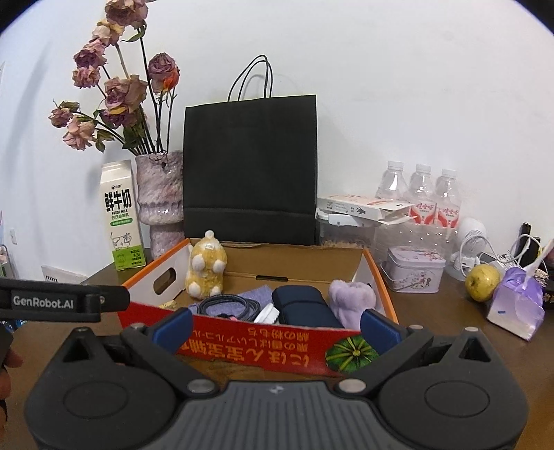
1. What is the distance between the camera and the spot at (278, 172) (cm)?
From the lens, the spot at (278, 172) is about 41.6 centimeters away.
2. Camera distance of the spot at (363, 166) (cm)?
The spot at (363, 166) appears at a camera distance of 49.2 centimeters.
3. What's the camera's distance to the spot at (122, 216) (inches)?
The estimated depth of the spot at (122, 216) from the camera is 18.3 inches.
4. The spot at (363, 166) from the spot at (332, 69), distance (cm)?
In the real scene, the spot at (363, 166) and the spot at (332, 69) are separated by 22.0 centimeters, point to point.
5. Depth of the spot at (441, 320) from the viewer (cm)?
The spot at (441, 320) lies at roughly 33.3 centimeters from the camera.
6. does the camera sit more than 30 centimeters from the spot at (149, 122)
Yes.
